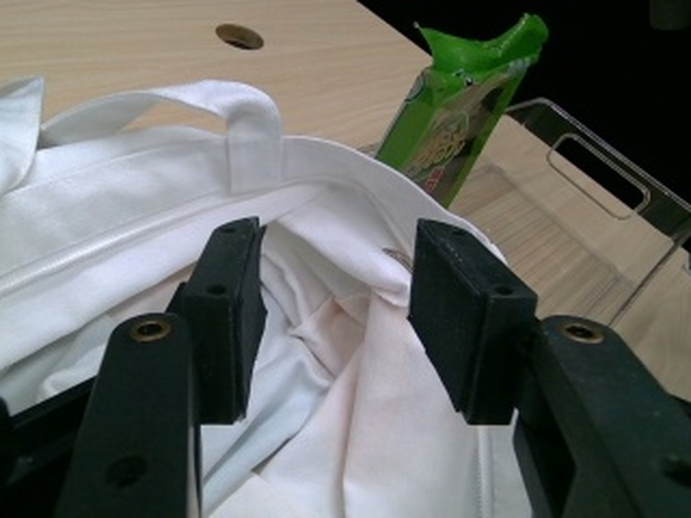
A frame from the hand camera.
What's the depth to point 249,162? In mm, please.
Its depth is about 203 millimetres.
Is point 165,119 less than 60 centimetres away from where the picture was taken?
Yes
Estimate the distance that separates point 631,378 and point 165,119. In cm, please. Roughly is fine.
It comes to 35 centimetres.
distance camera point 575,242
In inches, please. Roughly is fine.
Roughly 17 inches from the viewpoint.
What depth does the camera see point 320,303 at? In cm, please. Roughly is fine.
Estimated at 25 centimetres.
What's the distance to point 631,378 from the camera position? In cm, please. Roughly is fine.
Its depth is about 7 centimetres.
